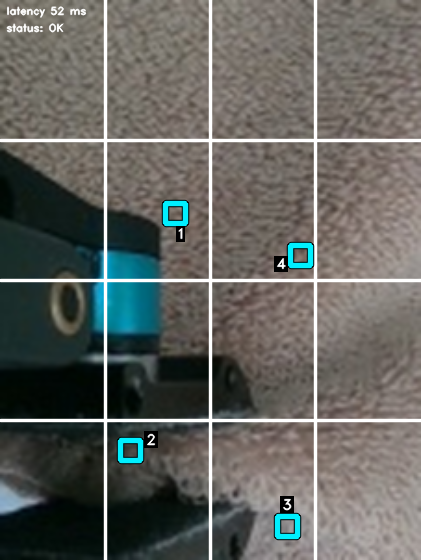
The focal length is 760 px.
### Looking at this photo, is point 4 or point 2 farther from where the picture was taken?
point 4

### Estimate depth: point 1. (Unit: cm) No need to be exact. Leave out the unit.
12

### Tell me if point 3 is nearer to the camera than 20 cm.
yes

